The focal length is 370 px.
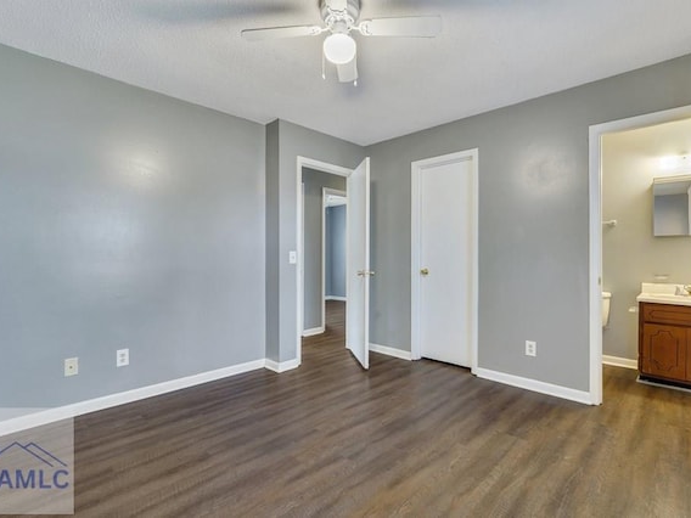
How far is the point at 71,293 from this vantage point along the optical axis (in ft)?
8.47

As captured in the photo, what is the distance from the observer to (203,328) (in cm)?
327

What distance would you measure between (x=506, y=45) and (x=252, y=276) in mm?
2791

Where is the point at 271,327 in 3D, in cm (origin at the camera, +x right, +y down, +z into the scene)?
(-72, 68, 365)

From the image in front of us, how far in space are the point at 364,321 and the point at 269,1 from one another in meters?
2.69

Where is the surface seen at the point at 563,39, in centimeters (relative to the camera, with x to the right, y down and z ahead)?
(132, -132, 219)

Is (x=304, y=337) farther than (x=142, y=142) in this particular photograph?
Yes

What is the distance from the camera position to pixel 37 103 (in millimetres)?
2467

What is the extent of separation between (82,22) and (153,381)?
97.3 inches

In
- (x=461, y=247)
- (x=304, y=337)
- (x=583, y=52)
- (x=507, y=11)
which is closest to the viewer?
(x=507, y=11)

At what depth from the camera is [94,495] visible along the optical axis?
1740 millimetres

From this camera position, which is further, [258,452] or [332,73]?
[332,73]

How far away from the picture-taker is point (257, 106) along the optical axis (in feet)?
10.7

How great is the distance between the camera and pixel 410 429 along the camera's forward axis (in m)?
2.37

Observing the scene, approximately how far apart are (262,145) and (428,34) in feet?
7.36

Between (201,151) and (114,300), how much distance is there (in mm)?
1428

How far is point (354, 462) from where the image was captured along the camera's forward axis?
78.7 inches

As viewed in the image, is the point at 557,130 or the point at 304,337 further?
the point at 304,337

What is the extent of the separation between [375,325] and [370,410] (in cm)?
171

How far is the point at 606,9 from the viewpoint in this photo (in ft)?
6.31

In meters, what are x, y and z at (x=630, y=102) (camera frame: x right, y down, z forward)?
(2.02, -1.11, 2.56)

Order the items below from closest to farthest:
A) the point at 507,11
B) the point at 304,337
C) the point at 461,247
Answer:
the point at 507,11 < the point at 461,247 < the point at 304,337

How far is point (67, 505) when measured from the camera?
1.68m
